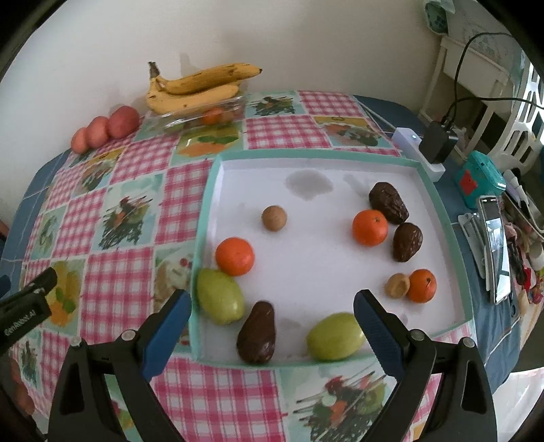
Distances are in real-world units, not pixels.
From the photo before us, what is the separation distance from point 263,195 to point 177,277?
13.3 centimetres

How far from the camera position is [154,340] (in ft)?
0.21

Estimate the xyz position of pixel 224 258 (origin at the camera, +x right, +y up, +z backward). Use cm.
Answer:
(-4.0, -2.2, -17.6)

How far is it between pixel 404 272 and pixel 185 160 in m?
0.32

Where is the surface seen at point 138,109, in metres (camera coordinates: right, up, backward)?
(-0.330, 0.309, -0.372)

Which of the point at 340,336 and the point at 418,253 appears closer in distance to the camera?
the point at 340,336

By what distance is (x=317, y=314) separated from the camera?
17.7 cm

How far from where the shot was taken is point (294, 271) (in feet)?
0.64

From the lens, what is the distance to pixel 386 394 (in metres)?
0.13

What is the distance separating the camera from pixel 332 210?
0.23 m

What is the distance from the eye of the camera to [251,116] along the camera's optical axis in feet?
1.13

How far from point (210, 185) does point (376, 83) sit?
49.4 cm

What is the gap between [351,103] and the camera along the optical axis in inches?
14.65

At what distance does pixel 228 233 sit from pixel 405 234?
0.615 ft

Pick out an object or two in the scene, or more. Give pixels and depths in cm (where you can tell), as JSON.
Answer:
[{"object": "teal box", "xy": [478, 179]}, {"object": "stand", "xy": [474, 248]}, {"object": "plug", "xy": [425, 143], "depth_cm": 24.4}]

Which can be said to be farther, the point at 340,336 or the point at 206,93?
the point at 206,93

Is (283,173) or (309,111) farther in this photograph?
(309,111)

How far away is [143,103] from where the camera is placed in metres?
0.37
